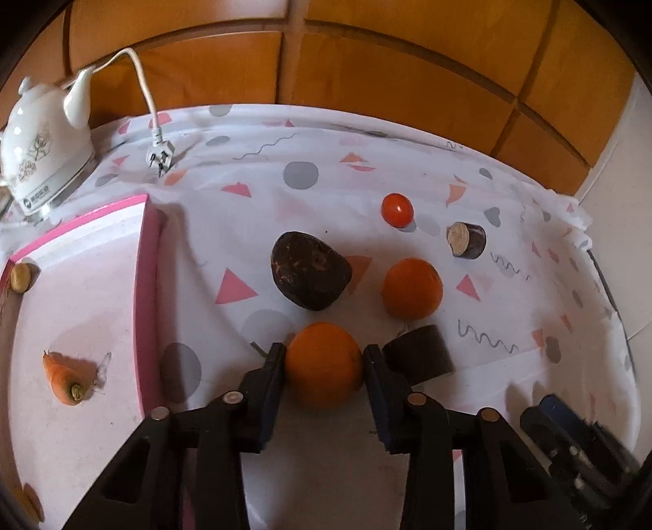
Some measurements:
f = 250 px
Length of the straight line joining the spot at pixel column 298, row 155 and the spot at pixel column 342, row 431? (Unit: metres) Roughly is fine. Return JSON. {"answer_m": 0.25}
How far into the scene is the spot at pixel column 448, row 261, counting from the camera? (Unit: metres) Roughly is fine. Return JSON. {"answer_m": 0.20}
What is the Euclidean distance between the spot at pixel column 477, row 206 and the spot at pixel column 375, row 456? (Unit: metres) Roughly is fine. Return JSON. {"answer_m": 0.27}
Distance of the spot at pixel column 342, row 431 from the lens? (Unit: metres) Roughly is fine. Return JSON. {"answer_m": 0.11}
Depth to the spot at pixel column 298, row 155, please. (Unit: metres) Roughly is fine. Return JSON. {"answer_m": 0.24}
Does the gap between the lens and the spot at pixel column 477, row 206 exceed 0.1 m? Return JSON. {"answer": true}
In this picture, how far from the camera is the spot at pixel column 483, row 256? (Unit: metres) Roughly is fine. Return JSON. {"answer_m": 0.22}
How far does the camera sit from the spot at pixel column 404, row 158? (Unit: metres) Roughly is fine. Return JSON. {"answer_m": 0.28}
